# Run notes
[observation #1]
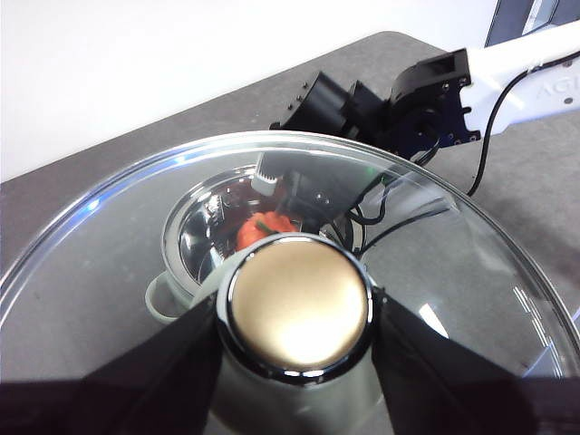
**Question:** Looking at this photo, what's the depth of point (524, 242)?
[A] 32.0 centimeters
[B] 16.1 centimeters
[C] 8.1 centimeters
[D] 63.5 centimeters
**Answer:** D

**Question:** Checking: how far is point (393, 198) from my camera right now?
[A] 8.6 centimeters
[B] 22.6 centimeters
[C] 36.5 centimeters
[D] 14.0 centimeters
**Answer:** B

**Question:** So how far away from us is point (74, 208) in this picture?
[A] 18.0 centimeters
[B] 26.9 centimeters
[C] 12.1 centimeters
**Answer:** A

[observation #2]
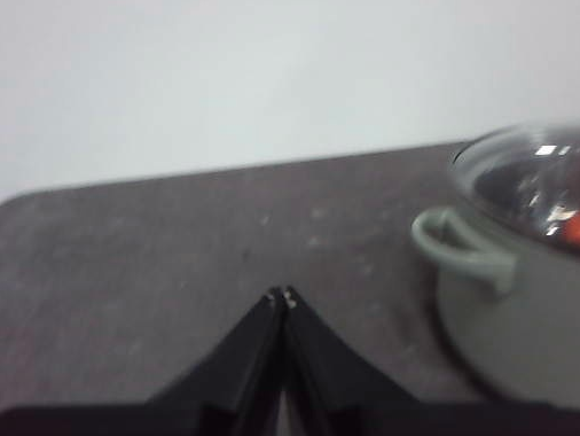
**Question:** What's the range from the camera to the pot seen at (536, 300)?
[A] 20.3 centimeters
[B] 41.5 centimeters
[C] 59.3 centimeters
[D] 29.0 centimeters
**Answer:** D

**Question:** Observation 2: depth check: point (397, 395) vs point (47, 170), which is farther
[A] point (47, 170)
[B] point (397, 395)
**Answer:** A

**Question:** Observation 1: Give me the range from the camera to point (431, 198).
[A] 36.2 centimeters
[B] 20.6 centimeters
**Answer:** B

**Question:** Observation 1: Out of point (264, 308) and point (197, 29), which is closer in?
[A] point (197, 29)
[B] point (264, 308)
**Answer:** B

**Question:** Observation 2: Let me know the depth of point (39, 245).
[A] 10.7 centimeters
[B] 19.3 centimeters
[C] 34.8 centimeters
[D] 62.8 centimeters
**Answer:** D

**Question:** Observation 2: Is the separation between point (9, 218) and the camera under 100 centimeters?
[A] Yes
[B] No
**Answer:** A

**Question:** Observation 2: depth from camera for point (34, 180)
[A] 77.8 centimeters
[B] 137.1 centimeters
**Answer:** A

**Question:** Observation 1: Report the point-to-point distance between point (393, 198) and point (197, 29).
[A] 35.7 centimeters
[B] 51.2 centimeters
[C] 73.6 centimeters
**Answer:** C

